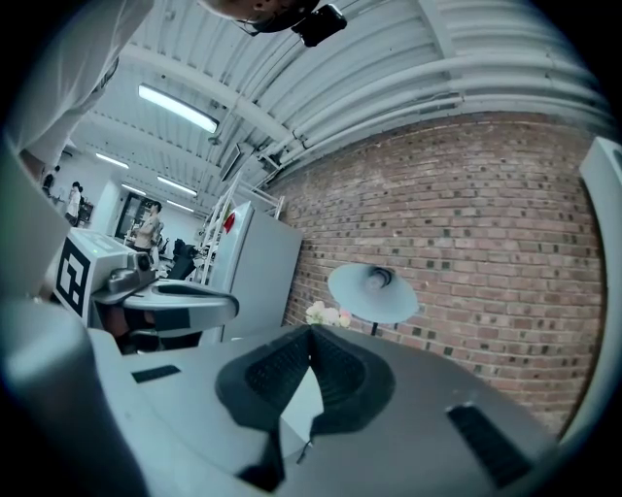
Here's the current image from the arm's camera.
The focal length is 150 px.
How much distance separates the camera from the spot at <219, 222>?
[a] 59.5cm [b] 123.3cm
[b] 123.3cm
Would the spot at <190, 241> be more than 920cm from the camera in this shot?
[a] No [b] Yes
[a] No
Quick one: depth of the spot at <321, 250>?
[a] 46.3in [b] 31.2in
[a] 46.3in
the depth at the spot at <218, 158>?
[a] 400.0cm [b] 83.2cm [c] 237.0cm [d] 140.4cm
[c] 237.0cm
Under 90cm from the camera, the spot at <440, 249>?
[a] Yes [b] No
[a] Yes
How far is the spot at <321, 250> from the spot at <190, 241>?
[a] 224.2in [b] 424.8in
[a] 224.2in
